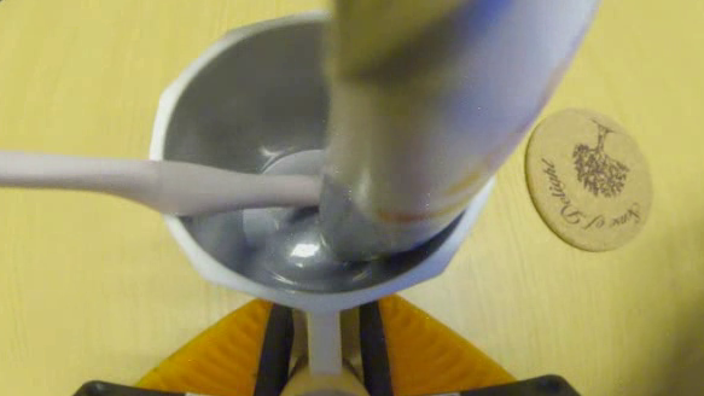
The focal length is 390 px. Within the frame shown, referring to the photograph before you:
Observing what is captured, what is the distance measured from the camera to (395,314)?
12.8 cm

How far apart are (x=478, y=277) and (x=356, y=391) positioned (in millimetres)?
122

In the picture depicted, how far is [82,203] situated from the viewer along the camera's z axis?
177mm

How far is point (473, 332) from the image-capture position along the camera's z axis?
0.177 meters

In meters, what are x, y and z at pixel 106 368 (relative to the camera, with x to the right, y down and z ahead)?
(-0.119, 0.107, 0.151)

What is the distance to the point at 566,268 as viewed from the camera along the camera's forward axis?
190 mm

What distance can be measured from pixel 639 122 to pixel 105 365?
1.236 ft

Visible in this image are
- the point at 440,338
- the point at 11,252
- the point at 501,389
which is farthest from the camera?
the point at 11,252

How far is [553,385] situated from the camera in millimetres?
76

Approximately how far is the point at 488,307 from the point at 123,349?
0.182 metres

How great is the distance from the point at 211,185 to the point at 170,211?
0.035ft

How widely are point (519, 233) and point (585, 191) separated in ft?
0.181

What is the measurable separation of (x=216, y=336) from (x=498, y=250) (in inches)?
5.62

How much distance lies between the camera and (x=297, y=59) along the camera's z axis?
0.299ft

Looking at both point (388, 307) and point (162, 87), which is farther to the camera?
point (162, 87)

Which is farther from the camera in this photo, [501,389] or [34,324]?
[34,324]

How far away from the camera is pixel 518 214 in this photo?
0.199 metres

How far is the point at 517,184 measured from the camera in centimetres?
20.5

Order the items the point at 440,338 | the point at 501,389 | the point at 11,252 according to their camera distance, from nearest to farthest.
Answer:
the point at 501,389 → the point at 440,338 → the point at 11,252

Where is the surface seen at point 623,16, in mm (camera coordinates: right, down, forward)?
(268, -178, 262)

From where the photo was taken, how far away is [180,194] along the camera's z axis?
0.070 metres

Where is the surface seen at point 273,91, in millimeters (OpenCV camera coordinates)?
(-21, -32, 98)
